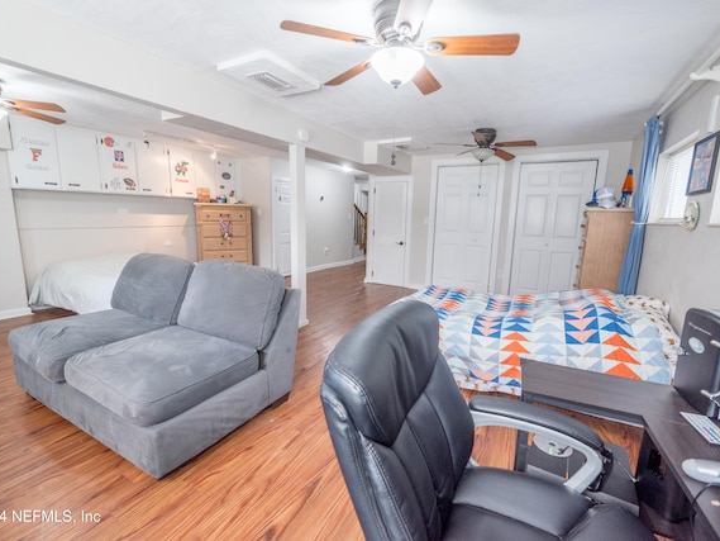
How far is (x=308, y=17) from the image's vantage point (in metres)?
1.79

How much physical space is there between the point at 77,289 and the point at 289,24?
3677 mm

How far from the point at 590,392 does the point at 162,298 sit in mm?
2649

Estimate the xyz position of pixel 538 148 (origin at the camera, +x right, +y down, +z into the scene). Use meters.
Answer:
(2.55, -1.73, 4.63)

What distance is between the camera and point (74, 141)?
164 inches

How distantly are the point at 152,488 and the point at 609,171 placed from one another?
5.58 m

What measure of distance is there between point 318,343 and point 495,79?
9.08 feet

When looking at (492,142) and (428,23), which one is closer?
(428,23)

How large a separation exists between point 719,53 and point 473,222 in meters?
3.46

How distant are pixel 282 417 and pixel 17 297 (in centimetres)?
406

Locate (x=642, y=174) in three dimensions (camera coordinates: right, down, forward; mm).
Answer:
(2557, -872, 2925)

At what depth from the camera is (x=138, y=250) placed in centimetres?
516

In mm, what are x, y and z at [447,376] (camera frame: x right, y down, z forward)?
(300, 364, 1118)

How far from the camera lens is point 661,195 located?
9.56 ft

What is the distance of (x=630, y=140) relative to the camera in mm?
4064

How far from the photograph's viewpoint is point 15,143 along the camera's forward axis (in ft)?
12.4

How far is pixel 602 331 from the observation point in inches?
84.4

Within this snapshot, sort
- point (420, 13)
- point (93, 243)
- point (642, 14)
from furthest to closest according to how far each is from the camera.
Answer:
point (93, 243) > point (642, 14) > point (420, 13)

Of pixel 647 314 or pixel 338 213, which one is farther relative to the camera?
pixel 338 213

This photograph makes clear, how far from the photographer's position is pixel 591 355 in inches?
82.7

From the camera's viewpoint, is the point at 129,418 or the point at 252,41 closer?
the point at 129,418

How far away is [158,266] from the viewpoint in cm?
254

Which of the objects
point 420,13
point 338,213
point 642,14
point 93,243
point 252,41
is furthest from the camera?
point 338,213
